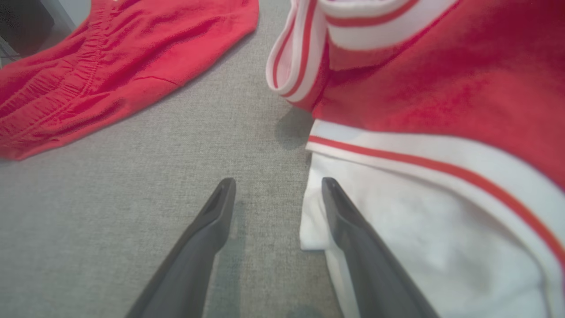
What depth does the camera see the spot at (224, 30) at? 18.7 centimetres.
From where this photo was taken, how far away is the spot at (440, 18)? The spot at (440, 18) sits about 6.7 centimetres away.
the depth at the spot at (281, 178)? Maybe 12.5 centimetres.
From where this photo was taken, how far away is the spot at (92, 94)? Its depth is about 16.4 centimetres.
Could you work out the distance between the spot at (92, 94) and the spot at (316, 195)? About 18.9 centimetres.
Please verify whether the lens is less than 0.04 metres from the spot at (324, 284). no
